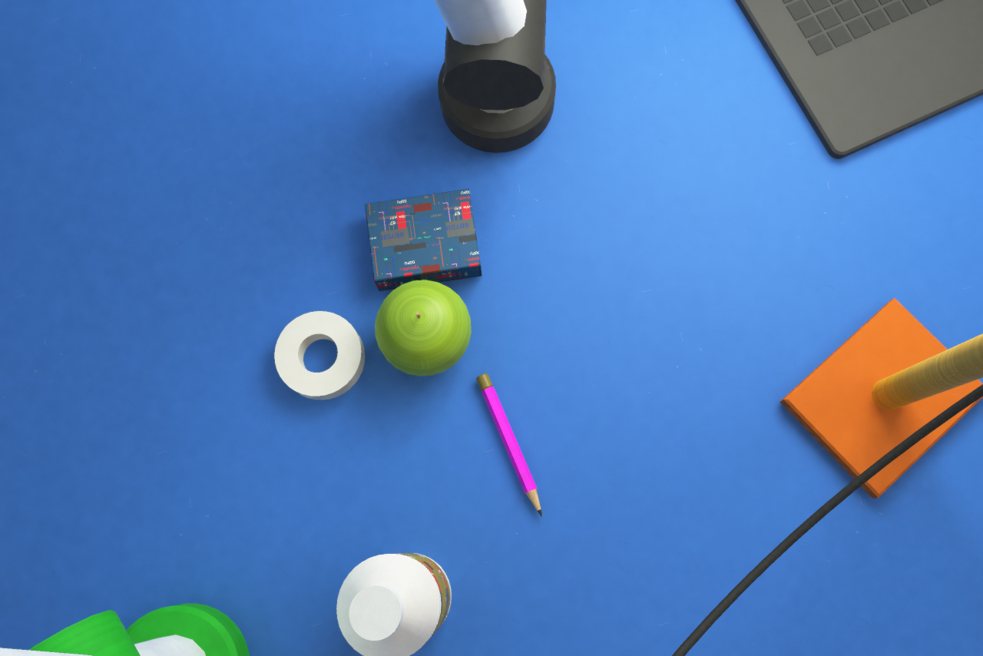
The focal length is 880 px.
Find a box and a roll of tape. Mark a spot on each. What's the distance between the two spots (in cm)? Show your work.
Box: pixel (422, 239), depth ≈ 71.5 cm
Roll of tape: pixel (302, 338), depth ≈ 70.9 cm
Difference across the image ≈ 12.5 cm
Depth difference = 71.5 - 70.9 = 0.6 cm
Straight-line distance = sqrt(difference across the image^2 + depth difference^2) = sqrt(12.5^2 + 0.6^2) = 12.5 cm
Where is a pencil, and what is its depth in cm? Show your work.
Pixel: (508, 439)
Edges: (481, 375), (541, 515)
Size in the image = sqrt((541 - 481)^2 + (515 - 375)^2) = 152 px
True size ≈ 12.0 cm
Depth = focal length * true size / size in the image = 880 * 12.0 / 152 = 69.5 cm
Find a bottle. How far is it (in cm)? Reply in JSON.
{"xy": [393, 604], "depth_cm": 50.6}
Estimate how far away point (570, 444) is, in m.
0.70
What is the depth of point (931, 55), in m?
0.77
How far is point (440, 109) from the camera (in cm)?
77.6
